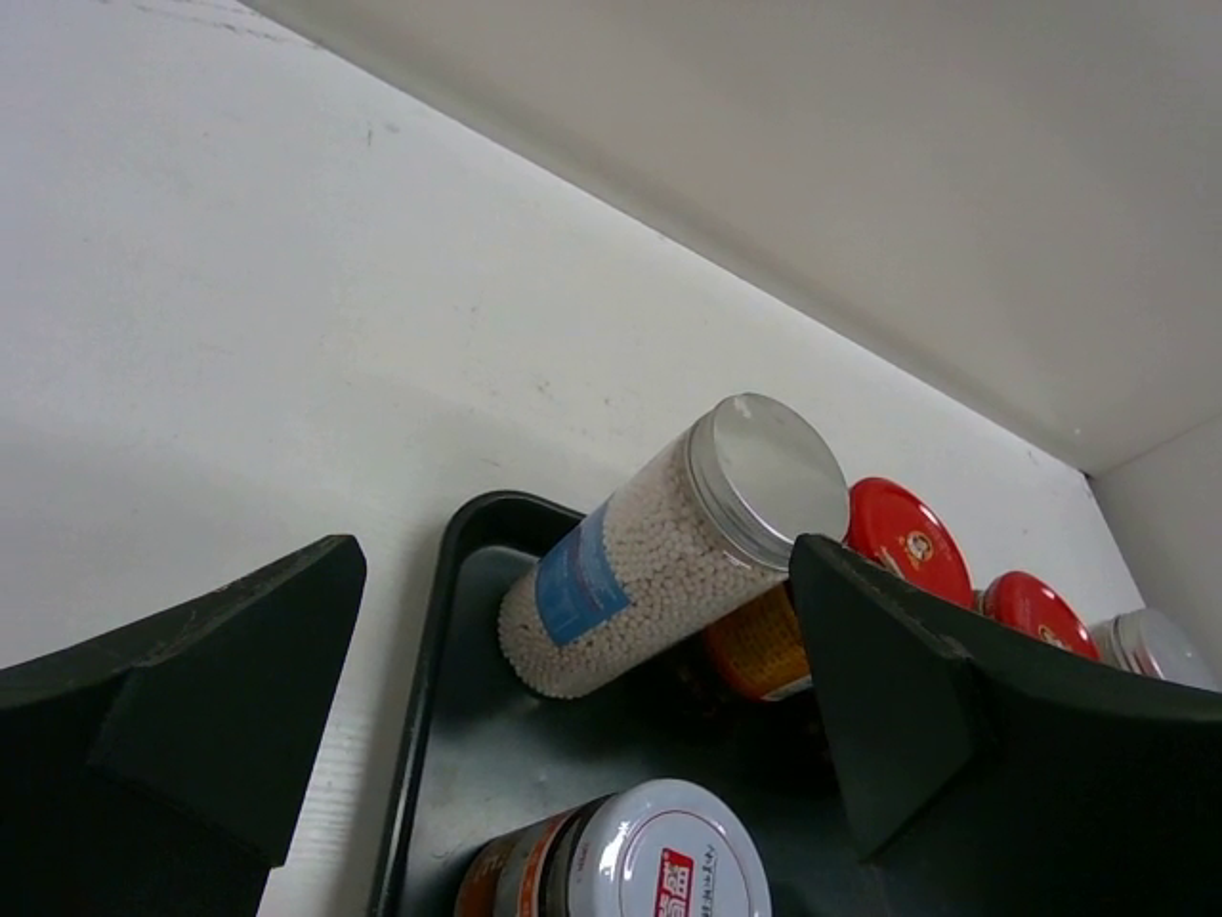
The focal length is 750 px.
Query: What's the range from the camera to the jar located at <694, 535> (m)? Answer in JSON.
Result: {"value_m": 0.229}
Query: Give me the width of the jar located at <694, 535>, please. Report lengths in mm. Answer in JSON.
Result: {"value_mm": 55}
